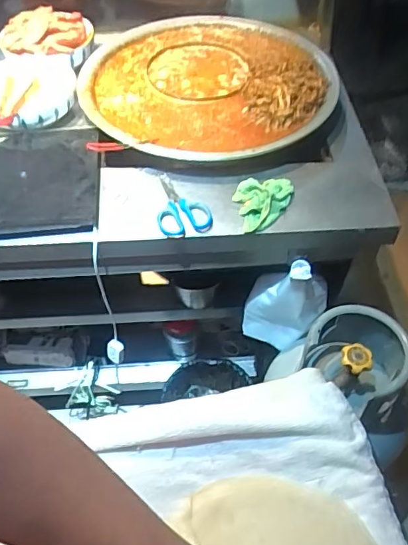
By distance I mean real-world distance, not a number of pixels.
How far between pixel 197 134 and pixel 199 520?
75.9cm

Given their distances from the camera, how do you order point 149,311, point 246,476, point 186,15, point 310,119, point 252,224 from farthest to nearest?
point 186,15 > point 149,311 > point 310,119 > point 252,224 > point 246,476

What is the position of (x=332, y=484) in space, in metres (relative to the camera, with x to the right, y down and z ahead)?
(0.141, 0.233, 0.528)

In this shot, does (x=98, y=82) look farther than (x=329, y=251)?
Yes

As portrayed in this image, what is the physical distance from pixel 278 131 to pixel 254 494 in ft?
2.445

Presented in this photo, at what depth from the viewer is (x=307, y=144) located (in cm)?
100.9

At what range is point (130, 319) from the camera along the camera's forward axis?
1.207m

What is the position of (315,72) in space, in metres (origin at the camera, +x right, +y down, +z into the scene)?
(0.262, -0.468, 1.155)

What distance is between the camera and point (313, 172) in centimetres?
102.7

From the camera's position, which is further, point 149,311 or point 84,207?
point 149,311

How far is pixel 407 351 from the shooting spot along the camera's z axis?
84.0 cm

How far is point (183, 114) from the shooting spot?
42.79 inches

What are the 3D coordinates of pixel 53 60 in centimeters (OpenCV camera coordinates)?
(-35.8, -50.5, 119.1)

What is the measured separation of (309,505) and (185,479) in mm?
135

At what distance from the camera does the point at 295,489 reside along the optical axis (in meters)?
0.518

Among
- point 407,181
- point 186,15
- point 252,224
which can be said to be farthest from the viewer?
point 407,181

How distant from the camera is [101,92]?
1126mm

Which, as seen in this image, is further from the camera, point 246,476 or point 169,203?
point 169,203

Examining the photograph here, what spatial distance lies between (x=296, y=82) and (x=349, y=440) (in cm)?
82.5

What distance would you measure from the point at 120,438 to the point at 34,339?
938 millimetres

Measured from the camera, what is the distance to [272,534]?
0.499 m

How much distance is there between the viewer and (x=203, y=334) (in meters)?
1.421

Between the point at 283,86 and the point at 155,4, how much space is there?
516 mm
